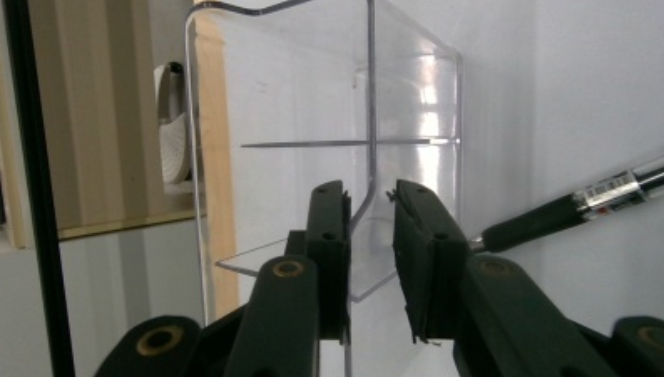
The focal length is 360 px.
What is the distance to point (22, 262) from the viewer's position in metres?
1.014

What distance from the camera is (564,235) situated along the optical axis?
0.143 m

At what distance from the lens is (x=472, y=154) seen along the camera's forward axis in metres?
0.167

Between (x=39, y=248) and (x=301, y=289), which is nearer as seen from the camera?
(x=301, y=289)

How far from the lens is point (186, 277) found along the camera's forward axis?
1.340m

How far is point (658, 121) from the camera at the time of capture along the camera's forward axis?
0.120m

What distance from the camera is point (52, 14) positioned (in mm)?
1088

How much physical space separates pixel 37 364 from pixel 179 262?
475 mm

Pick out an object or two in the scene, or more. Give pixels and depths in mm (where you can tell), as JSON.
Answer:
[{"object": "black pen", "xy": [579, 210], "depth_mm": 130}, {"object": "clear plastic organiser", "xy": [328, 141]}]

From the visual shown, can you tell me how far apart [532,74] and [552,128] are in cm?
2.3

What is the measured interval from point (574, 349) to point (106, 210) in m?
1.366

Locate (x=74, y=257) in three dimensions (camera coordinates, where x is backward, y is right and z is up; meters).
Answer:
(-1.100, -0.789, -0.210)

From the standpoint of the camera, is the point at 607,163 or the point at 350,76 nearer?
the point at 607,163

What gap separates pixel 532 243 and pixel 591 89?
6.4 cm

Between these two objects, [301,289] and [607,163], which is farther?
[607,163]

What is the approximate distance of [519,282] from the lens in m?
0.068

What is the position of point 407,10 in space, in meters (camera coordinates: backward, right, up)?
(-0.182, 0.038, 0.089)

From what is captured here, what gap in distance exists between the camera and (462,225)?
0.174 meters
